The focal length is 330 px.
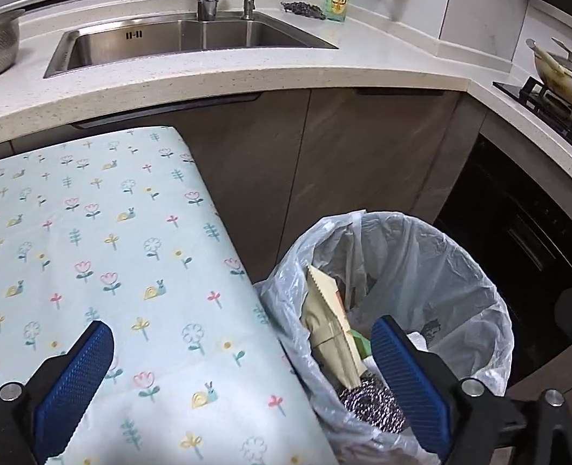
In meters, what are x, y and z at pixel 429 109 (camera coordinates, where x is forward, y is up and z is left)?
(0.754, 0.305, -0.374)

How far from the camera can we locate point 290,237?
2.804 ft

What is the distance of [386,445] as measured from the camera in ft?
0.639

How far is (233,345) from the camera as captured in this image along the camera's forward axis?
0.234 m

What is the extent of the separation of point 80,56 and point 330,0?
755 mm

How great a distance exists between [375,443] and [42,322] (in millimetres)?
273

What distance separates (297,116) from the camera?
1.914 feet

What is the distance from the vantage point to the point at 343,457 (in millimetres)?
221

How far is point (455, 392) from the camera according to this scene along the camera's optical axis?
0.072m

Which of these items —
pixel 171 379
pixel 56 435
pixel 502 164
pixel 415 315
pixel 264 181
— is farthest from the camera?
pixel 502 164

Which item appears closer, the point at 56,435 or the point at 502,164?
the point at 56,435

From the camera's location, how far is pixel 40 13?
57.9cm

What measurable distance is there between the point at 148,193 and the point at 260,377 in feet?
0.741

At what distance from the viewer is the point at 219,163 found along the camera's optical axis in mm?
577

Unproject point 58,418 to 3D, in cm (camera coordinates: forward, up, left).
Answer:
(6.1, -4.9, 5.6)

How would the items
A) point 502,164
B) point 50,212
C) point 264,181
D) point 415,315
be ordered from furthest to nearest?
point 502,164
point 264,181
point 415,315
point 50,212

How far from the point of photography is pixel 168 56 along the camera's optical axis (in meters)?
0.465

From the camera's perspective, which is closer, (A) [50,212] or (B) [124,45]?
(A) [50,212]

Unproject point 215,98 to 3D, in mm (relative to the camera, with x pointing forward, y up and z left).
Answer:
(471, 206, 103)

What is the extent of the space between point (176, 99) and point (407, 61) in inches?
21.47

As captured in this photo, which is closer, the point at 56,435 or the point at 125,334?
the point at 56,435

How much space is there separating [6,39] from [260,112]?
1.732ft

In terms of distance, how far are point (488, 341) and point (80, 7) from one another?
44.37 inches
